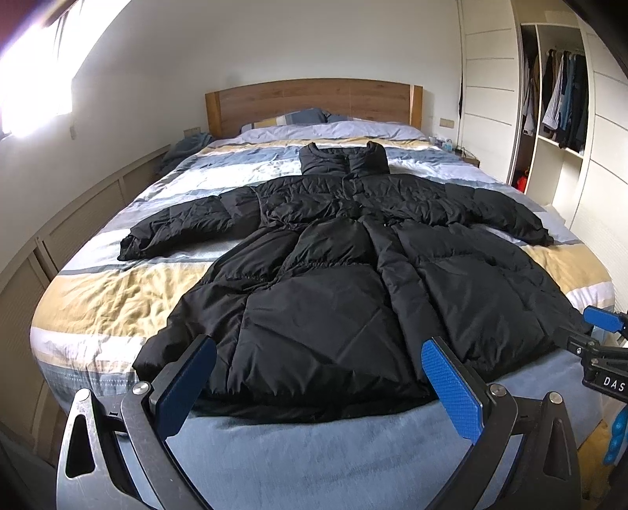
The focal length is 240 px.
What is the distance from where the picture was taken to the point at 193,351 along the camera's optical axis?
0.292ft

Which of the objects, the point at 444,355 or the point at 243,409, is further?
the point at 243,409

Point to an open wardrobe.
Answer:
(561, 110)

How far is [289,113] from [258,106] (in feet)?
0.890

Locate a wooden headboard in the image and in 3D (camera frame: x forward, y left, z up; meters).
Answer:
(310,102), at (1.665, 0.067, 1.360)

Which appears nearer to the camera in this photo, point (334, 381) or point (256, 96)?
point (334, 381)

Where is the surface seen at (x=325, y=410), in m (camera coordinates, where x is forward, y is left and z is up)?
(0.179, -0.006, -0.121)

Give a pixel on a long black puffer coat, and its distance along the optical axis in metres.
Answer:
[334, 275], 0.283 metres

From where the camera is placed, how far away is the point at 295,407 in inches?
6.88

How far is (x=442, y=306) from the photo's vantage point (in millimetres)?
240

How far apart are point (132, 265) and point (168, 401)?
1.684ft

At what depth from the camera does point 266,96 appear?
1.599 meters

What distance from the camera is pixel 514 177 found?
4.506ft

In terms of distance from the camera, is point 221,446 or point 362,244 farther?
point 362,244

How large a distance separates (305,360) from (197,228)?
1.263ft

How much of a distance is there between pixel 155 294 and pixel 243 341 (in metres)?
0.274

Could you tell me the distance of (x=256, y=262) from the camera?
13.08 inches

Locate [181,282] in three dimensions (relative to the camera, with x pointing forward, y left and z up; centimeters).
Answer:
(38.1, 24.3, -2.8)

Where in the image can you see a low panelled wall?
(79, 220)

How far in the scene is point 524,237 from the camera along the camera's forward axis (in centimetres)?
46.0

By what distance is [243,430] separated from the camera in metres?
0.171

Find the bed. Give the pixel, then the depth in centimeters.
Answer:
[118, 290], 35.6 centimeters
